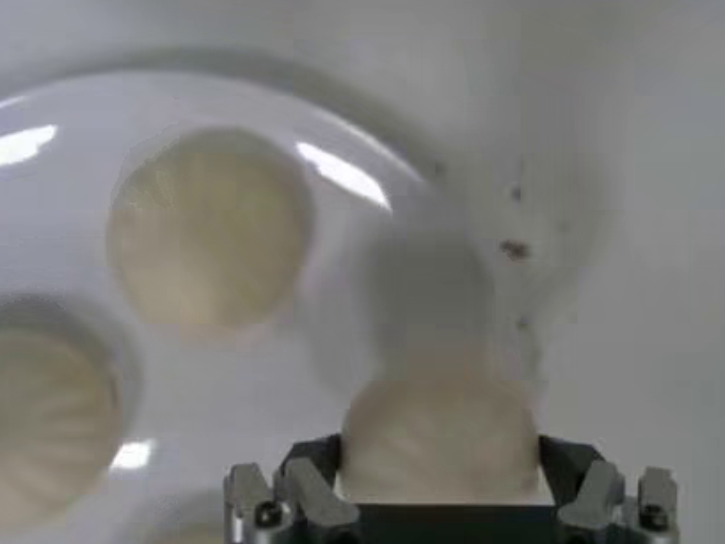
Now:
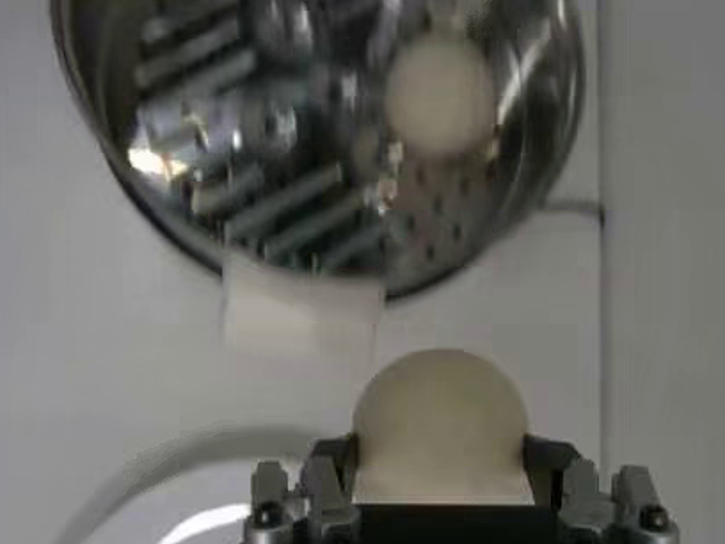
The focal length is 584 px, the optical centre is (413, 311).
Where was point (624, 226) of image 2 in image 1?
out of view
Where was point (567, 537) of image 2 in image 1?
on the gripper
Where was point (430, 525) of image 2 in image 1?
on the gripper
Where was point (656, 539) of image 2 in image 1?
on the gripper
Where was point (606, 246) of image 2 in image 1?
out of view
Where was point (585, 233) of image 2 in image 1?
out of view
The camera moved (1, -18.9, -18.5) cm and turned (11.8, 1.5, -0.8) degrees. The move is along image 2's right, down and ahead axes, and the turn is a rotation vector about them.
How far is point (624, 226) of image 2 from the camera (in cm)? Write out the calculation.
Match in image 1: out of view, so can't triangulate
Estimated depth: about 58.7 cm
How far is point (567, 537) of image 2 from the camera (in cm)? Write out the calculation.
Match in image 1: it moves with the camera, so can't triangulate
Estimated depth: about 14.9 cm
